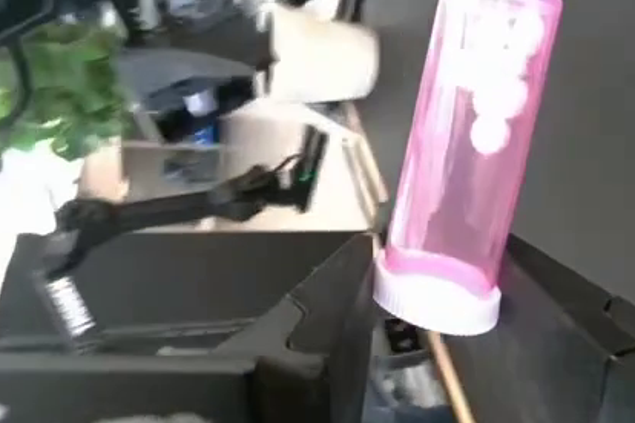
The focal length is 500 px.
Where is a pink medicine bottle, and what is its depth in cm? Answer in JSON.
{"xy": [480, 135], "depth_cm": 8.7}
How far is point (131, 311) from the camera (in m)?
2.049
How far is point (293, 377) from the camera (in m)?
0.046
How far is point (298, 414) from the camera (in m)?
0.047
